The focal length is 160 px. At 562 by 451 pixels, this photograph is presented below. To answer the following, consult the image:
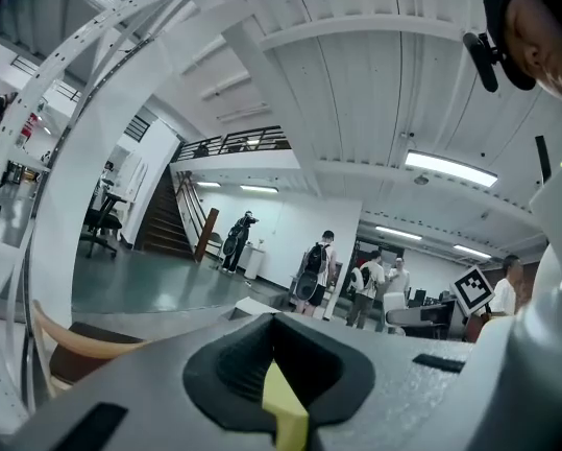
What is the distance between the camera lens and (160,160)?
2231 millimetres

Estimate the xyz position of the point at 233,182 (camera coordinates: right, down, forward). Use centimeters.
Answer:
(-157.5, -145.5, 499.4)

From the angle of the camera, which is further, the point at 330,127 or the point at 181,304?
the point at 330,127

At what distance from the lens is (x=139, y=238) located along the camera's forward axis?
2.026 m

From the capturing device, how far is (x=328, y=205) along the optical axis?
3.826 m

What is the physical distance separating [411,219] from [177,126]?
382.70 inches

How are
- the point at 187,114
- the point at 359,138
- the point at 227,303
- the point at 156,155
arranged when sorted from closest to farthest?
the point at 227,303 < the point at 359,138 < the point at 156,155 < the point at 187,114

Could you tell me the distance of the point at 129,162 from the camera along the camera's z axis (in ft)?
9.370

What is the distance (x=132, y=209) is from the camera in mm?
2147

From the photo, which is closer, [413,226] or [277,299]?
[277,299]

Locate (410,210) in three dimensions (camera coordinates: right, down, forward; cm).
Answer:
(297.8, -38.3, 310.1)

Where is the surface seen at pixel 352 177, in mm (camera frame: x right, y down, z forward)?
(1412, -938, 2922)

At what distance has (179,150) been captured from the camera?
18.684 ft

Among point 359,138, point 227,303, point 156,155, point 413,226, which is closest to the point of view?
point 227,303

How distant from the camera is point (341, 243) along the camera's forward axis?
3471mm

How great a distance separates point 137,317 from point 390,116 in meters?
3.107

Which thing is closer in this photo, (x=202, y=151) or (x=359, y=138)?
(x=359, y=138)

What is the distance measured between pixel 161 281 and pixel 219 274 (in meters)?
1.505

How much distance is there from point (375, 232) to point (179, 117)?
8814 mm

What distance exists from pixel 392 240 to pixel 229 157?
5.275 m

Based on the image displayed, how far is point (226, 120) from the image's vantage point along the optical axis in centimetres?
672.0

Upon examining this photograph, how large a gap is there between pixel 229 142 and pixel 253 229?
285.0cm

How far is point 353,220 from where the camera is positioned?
352.4 cm
